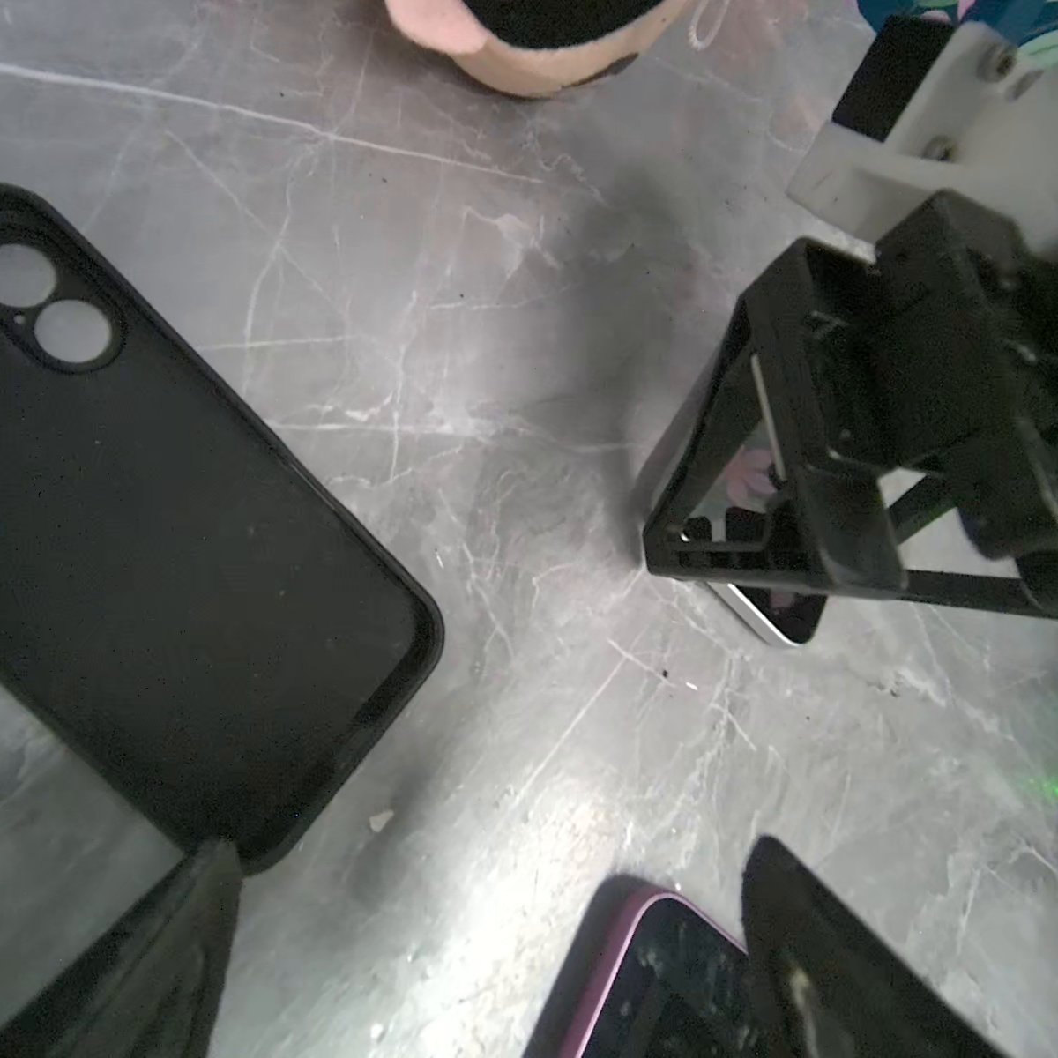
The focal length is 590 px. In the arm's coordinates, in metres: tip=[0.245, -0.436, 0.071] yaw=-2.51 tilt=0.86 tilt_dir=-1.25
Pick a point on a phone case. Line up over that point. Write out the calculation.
Phone case: at (67, 512)
Going straight down, the gripper lands at: (412, 836)
Gap right in the image: about -0.086 m
Gap up in the image: about 0.068 m
Image right, in the arm's axes = (cos(yaw), sin(yaw)) = (cos(-2.51), sin(-2.51)) = (-0.807, -0.590)
Image up, in the arm's axes = (-sin(yaw), cos(yaw)) = (0.590, -0.807)
Move = gap right * image right + gap up * image up = -0.086 * (-0.807, -0.590) + 0.068 * (0.590, -0.807) = (0.110, -0.004) m
Goal = tip + move = (0.245, -0.436) + (0.110, -0.004) = (0.355, -0.440) m
Length of the move = sqrt(0.110^2 + (-0.004)^2) = 0.110 m
Already lined up (within 0.02 m)? 0.110 >= 0.02, so no
